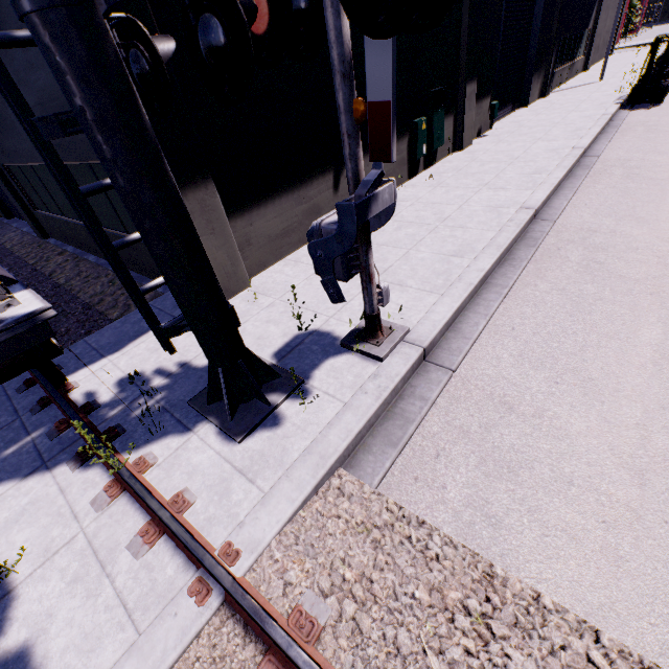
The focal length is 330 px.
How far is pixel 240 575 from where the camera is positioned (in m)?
2.62

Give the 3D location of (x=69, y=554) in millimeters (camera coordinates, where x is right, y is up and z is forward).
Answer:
(-2369, -1967, 2990)

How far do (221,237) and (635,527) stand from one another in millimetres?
6198

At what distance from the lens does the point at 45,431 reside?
4285 millimetres

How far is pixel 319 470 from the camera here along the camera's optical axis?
3.19m

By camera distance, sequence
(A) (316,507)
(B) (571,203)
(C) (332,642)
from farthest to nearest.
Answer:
1. (B) (571,203)
2. (A) (316,507)
3. (C) (332,642)

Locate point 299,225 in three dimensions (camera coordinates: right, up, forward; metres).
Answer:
(-0.77, 2.40, 7.34)

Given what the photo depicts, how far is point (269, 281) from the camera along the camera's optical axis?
6.52m

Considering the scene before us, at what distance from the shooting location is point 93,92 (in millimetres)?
2156

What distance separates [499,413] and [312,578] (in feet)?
8.19

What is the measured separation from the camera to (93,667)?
92.2 inches

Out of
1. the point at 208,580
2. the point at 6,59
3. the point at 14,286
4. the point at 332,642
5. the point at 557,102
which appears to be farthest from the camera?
the point at 557,102

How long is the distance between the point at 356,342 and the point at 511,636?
2.96 meters

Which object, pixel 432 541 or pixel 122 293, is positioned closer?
pixel 432 541

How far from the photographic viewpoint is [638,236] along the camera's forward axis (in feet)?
19.9

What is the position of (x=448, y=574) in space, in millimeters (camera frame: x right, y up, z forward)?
(867, -1818, 2535)

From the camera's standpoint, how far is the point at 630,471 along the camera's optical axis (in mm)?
3000

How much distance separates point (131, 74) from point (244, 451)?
12.2 ft

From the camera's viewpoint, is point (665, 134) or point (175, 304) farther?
point (665, 134)

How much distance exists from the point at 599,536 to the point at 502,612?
1.05 meters

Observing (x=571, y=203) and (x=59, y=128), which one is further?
(x=571, y=203)

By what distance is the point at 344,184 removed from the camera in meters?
8.09

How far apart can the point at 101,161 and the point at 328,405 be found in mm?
2985
